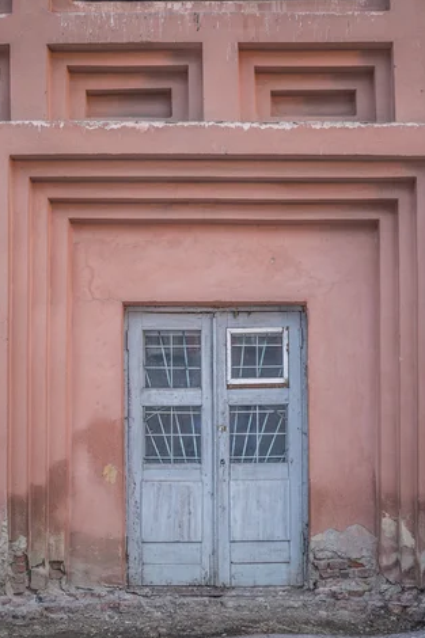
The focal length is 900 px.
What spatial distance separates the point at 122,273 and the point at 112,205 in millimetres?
464

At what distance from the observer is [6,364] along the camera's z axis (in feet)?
19.0

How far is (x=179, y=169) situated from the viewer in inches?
234

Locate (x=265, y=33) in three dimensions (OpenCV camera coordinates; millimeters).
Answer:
(349, -1881, 5955)

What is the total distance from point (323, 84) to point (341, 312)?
5.06ft

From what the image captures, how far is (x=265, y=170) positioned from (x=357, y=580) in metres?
2.77

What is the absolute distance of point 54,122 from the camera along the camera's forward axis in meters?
5.88

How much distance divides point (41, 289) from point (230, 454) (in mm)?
1685

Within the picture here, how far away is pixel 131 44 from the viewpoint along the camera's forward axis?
19.6 feet

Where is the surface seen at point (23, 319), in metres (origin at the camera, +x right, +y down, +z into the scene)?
(-1.23, 0.00, 5.91)

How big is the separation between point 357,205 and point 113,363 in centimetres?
196

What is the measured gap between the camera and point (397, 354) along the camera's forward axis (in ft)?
19.7

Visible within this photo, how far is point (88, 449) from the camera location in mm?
6049

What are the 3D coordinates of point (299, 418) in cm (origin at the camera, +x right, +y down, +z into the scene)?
(59, 68, 615)

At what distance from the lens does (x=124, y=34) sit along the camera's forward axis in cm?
596

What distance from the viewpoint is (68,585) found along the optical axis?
5.96 metres

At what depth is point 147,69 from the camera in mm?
6094

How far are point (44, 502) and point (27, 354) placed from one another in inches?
38.4
